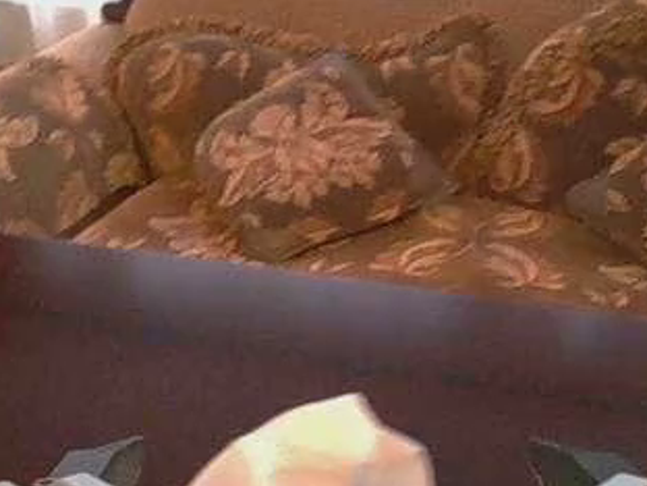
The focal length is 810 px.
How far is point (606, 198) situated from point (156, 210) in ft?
2.485

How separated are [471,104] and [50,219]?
74.8 centimetres

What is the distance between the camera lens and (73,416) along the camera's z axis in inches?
14.00

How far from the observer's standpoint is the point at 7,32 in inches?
101.67

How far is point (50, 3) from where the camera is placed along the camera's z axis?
248.3 cm

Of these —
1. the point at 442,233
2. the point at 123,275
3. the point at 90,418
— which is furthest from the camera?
the point at 442,233

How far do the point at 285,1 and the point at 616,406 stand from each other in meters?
1.375

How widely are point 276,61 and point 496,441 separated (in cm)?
122.2

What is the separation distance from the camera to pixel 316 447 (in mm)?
269

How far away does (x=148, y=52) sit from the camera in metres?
1.505

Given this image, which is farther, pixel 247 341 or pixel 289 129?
pixel 289 129

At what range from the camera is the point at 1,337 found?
408mm

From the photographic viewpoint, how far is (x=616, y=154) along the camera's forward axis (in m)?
1.287

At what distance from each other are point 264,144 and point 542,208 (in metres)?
0.470

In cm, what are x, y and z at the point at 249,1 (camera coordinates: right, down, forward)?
(-14.7, -47.9, 162.0)

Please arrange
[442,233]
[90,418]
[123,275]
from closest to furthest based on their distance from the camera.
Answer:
[90,418] → [123,275] → [442,233]

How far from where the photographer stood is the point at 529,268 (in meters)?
1.194

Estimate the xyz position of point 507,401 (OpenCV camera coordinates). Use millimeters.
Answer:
(82, 72, 366)

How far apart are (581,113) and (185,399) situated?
42.83 inches

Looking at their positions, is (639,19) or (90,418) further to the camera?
(639,19)

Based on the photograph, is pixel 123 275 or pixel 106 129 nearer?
pixel 123 275

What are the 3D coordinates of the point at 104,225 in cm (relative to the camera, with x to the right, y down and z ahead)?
(-38.7, -3.1, 142.6)

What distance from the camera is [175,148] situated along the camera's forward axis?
1.492m
